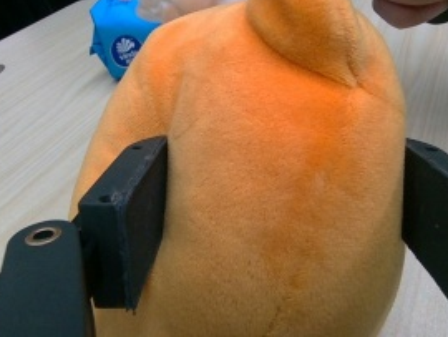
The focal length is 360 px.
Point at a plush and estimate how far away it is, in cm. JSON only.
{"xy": [261, 80], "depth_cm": 8.4}
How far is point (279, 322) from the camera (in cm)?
7.9
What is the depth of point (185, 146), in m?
0.09
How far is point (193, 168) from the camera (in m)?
0.08
